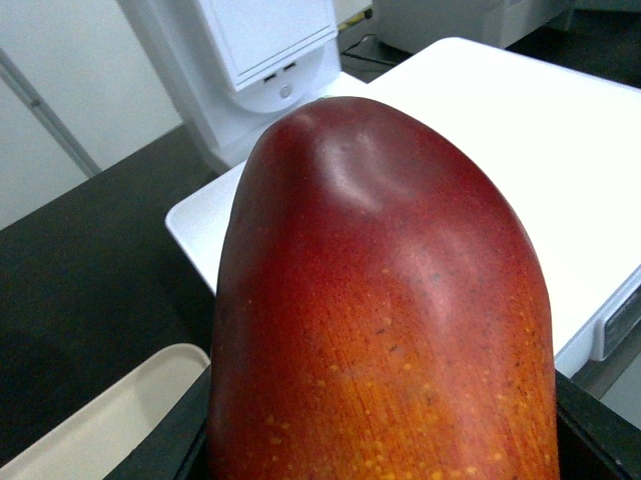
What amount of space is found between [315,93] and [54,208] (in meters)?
0.392

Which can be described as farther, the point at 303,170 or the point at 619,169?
the point at 619,169

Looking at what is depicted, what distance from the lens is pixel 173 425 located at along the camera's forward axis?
69mm

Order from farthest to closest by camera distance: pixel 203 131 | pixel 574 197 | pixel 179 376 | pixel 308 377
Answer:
1. pixel 203 131
2. pixel 179 376
3. pixel 574 197
4. pixel 308 377

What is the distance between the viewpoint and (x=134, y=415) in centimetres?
32.3

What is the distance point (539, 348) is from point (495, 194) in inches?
1.12

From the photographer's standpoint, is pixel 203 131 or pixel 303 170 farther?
pixel 203 131

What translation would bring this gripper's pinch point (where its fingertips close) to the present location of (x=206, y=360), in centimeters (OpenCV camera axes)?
(-11.2, 7.1, 23.4)

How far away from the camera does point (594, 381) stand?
262mm

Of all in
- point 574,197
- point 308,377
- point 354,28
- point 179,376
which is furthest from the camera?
point 354,28

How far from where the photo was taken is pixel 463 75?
0.379 meters

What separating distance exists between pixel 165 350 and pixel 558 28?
0.650 m

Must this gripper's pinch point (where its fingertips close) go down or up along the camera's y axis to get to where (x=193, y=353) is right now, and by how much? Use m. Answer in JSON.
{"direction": "down", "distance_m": 0.067}

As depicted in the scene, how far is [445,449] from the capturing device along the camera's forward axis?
0.056 m

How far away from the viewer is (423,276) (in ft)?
0.204

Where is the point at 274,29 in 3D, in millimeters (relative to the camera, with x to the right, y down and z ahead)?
(-50, -195, 354)

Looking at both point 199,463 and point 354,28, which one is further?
point 354,28

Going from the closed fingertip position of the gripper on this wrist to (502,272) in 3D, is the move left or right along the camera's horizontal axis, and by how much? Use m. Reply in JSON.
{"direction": "right", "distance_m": 0.019}

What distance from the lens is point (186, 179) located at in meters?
0.524

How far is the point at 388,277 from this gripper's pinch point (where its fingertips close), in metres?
0.042

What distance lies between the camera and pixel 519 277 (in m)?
0.067

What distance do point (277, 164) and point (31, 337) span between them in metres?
0.452

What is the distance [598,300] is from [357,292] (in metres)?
0.214

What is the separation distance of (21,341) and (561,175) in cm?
51.4

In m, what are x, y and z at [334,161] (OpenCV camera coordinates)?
(0.001, -0.016, 0.074)

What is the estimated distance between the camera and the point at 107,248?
470 mm

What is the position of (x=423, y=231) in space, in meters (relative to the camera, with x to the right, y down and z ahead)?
(0.015, -0.003, 0.065)
